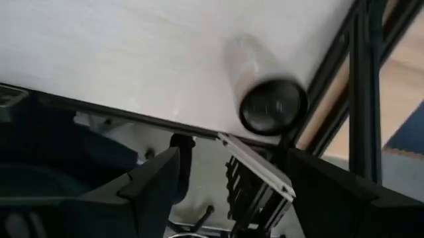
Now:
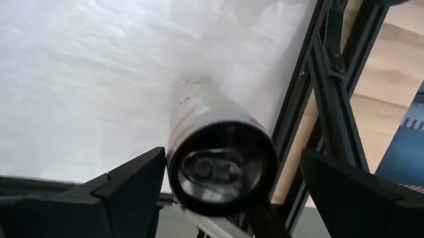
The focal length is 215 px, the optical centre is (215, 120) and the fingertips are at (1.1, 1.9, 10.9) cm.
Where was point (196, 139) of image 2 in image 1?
[257, 89]
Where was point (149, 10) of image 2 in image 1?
out of view
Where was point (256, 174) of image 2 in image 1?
[292, 113]
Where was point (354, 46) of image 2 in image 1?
[397, 16]
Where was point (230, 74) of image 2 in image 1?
[275, 35]
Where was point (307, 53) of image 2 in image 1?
[350, 19]
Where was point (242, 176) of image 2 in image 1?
[283, 114]
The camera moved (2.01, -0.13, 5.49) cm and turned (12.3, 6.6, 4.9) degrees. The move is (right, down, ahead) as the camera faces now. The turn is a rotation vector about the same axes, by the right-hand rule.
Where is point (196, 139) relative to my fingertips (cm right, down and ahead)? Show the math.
Match in image 1: (257, 89)
Lens distortion: small
Corrected for the turn = (257, 89) rotated by (-12.3, -6.6, -4.9) degrees = (231, 133)
Disparity in x = 231 - 196 = 35 px
Pixels from centre = 231 - 215 = 16 px
Depth = (focal length * move right - pixels from centre * move ahead) / disparity = (215 * 2.01 - 16 * 5.49) / 35 = (432.15 - 87.84) / 35 = 344.31 / 35 = 9.8 cm
Right of the camera = (x - centre x) * depth / focal length = (196 - 215) * 9.8 / 215 = -0.9 cm
Down from the camera = (y - centre y) * depth / focal length = (139 - 120) * 9.8 / 215 = 0.9 cm
From the fingertips = (right, down, depth) - fingertips = (-0.9, 0.9, 9.8) - (1.1, 1.9, 10.9) = (-2.0, -1.0, -1.1) cm
Between the fingers? maybe
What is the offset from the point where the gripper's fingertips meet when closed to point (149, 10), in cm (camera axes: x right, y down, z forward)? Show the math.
Match in image 1: out of view, so can't triangulate
Depth by eye ≈ 20.6 cm
Right of the camera ≈ -6.4 cm
Down from the camera ≈ -10.7 cm
From the fingertips = (right, down, depth) - fingertips = (-6.4, -10.7, 20.6) - (1.1, 1.9, 10.9) = (-7.5, -12.6, 9.7) cm
Between the fingers? no
